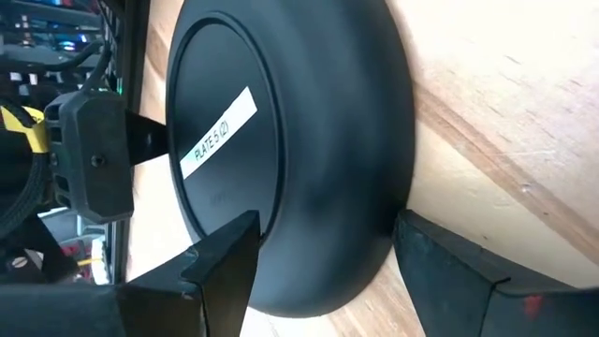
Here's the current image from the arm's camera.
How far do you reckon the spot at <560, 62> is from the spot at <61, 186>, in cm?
They're about 20.5 cm apart.
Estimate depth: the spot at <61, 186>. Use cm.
About 15.3 cm from the camera.
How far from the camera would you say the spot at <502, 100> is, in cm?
I'd estimate 8.5 cm.
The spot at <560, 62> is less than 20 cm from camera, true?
yes
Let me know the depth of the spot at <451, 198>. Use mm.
100 mm or so.
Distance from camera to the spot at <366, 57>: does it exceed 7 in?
no
